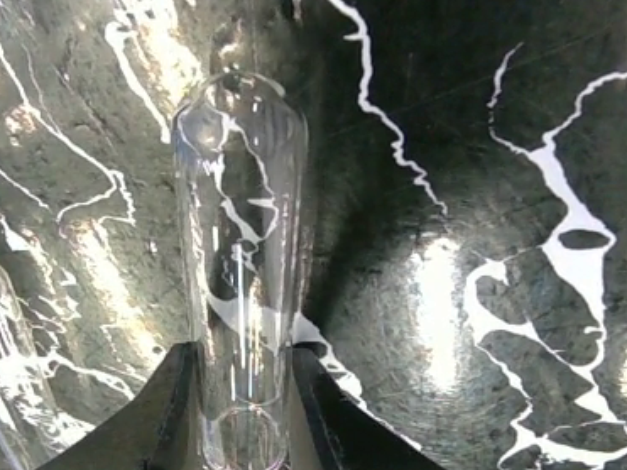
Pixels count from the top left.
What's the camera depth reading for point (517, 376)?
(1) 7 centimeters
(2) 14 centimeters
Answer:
2
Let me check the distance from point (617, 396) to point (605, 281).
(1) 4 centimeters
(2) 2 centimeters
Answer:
1
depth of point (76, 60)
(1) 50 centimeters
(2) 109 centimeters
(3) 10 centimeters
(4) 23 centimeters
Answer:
3
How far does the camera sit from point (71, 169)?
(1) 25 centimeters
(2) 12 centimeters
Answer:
2
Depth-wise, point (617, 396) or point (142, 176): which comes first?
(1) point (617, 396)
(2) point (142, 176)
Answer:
2
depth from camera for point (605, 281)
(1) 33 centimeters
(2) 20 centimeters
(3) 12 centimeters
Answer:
3
